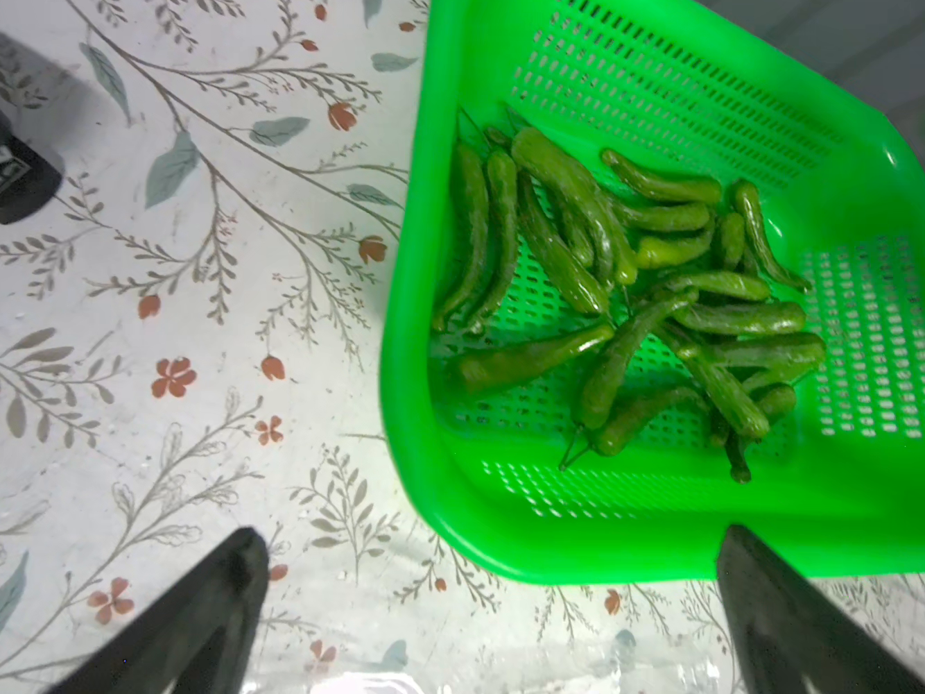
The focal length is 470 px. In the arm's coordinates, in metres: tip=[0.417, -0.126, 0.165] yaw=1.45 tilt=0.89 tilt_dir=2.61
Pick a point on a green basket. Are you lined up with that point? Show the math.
Green basket: at (559, 35)
Where the gripper would land if lowered straight down: (409, 516)
Gap right in the picture ≈ 0.081 m
Gap up in the picture ≈ 0.222 m
Picture right, in the arm's axes = (cos(yaw), sin(yaw)) = (cos(1.45), sin(1.45)) = (0.121, 0.993)
Picture up, in the arm's axes = (-sin(yaw), cos(yaw)) = (-0.993, 0.121)
Move = gap right × picture right + gap up × picture up = 0.081 × (0.121, 0.993) + 0.222 × (-0.993, 0.121) = (-0.211, 0.107) m
New position = tip + move = (0.417, -0.126) + (-0.211, 0.107) = (0.206, -0.019) m
Length of the move = √((-0.211)² + 0.107²) = 0.237 m
Lined up (within 0.02 m)? 0.237 ≥ 0.02, so no
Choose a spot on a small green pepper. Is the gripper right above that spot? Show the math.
Small green pepper: at (661, 188)
Where the gripper would land if lowered straight down: (409, 516)
Gap right in the picture ≈ 0.190 m
Gap up in the picture ≈ 0.179 m
Picture right, in the arm's axes = (cos(yaw), sin(yaw)) = (cos(1.45), sin(1.45)) = (0.121, 0.993)
Picture up, in the arm's axes = (-sin(yaw), cos(yaw)) = (-0.993, 0.121)
Move = gap right × picture right + gap up × picture up = 0.190 × (0.121, 0.993) + 0.179 × (-0.993, 0.121) = (-0.155, 0.210) m
New position = tip + move = (0.417, -0.126) + (-0.155, 0.210) = (0.262, 0.084) m
Length of the move = √((-0.155)² + 0.210²) = 0.261 m
Lined up (within 0.02 m)? 0.261 ≥ 0.02, so no
